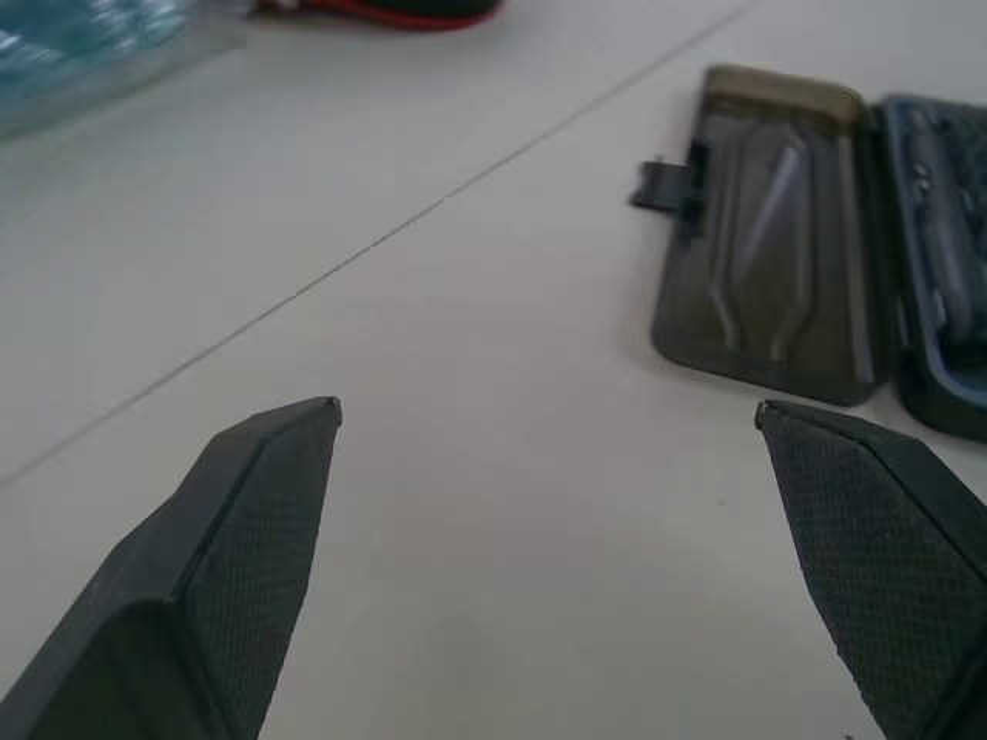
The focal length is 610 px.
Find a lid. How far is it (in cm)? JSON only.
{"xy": [773, 301], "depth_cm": 22.2}
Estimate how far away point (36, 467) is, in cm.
18.2
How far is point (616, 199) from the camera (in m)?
0.266
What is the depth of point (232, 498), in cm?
6.5
